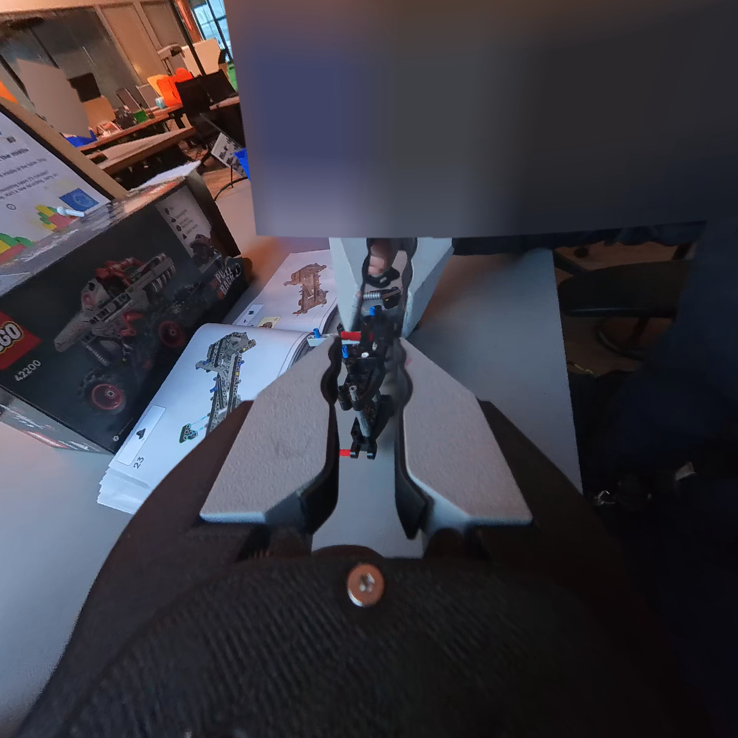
Q: Along the optical axis, what's the offset from point (551, 368) to point (280, 319)?
A: 116 millimeters
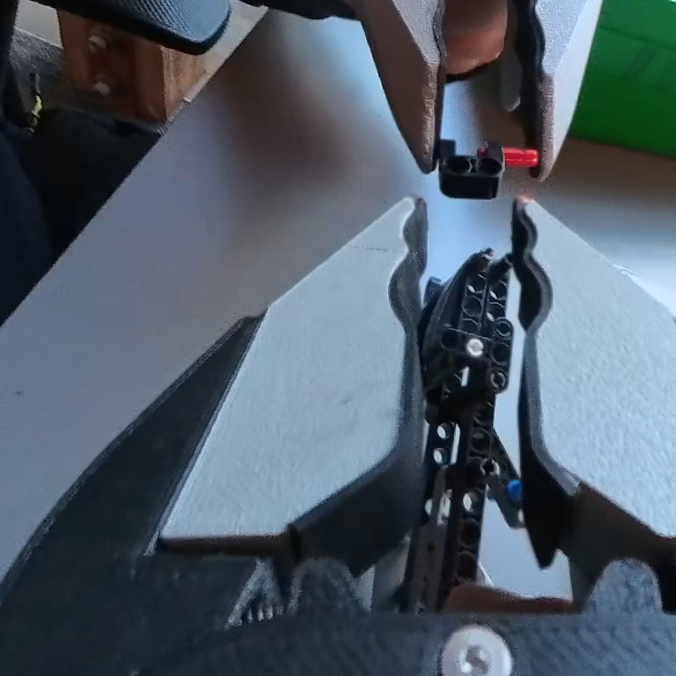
Q: Along the optical axis, what's the offset from point (218, 430) to the long black lego chassis located at (469, 378)?
A: 64 millimeters
